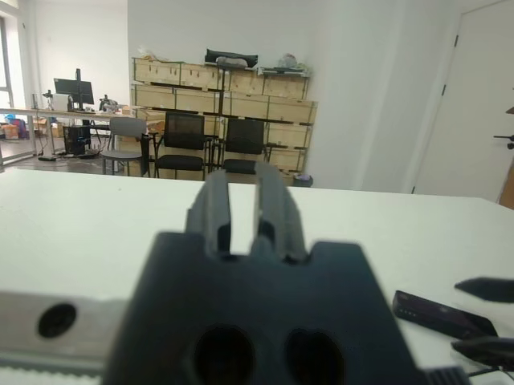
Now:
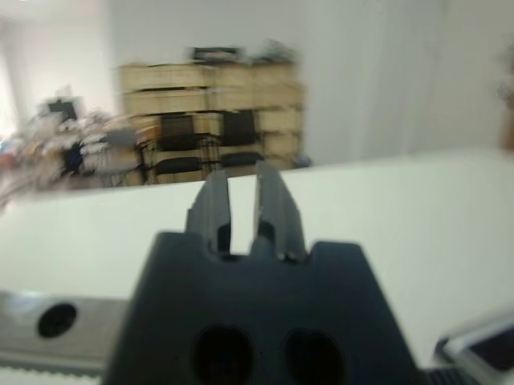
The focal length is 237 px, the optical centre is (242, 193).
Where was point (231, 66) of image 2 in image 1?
[245, 74]
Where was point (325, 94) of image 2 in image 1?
[334, 113]
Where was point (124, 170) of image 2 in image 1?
[127, 158]
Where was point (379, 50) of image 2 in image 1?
[392, 77]
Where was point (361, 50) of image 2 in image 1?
[375, 76]
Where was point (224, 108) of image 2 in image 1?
[232, 114]
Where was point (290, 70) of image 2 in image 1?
[301, 85]
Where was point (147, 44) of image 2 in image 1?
[166, 40]
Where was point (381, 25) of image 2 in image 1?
[398, 53]
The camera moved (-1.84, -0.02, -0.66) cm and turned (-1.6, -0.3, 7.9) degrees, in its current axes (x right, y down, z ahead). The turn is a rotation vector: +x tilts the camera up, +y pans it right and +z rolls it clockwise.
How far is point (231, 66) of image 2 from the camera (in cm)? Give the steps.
In image 1: (245, 74)
Lens distortion: small
Corrected for the turn = (245, 74) rotated by (1.6, 0.3, -7.9) degrees = (229, 66)
Shift in x = 229 - 231 = -2 px, too small to triangulate
Estimated depth ≈ 252.9 cm
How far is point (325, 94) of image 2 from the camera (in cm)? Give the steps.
In image 1: (334, 113)
Lens distortion: small
Corrected for the turn = (334, 113) rotated by (1.6, 0.3, -7.9) degrees = (324, 93)
Shift in x = 324 - 325 = -1 px, too small to triangulate
Estimated depth ≈ 261.2 cm
